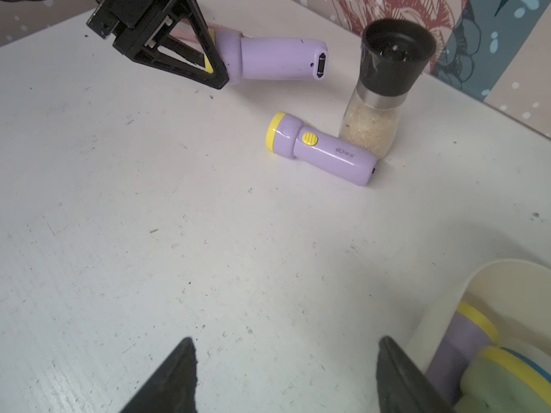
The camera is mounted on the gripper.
Quick one: the surface at <410, 207> nearer the lens than the surface at <65, 345>?
Answer: Nope.
From where this photo was taken, how far away is the black-lidded jar at pixel <377, 121>? Round it.
Answer: Roughly 11 inches.
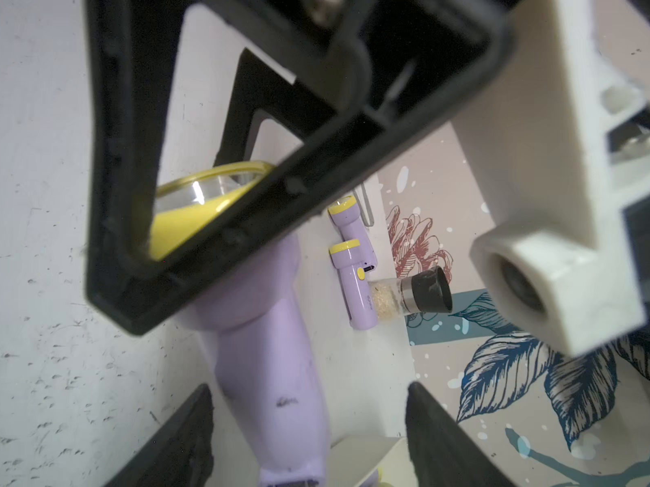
Quick one: the surface at <14, 385> nearer the lens than the surface at <549, 141>?
Answer: Nope.
From where this photo was taken, how far away is the surface at <410, 237>? Round it.
Answer: Roughly 26 inches.
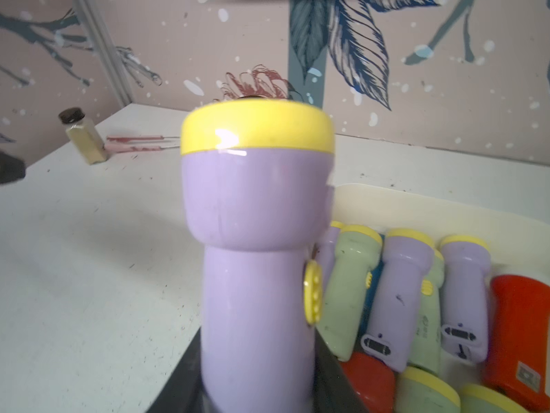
Quick one: the surface at <379, 256> nearer the lens than the surface at <146, 127>?
Answer: Yep.
From where this photo was taken, how far away is the blue torch at pixel <378, 272>? Round it.
Answer: Roughly 10 inches.
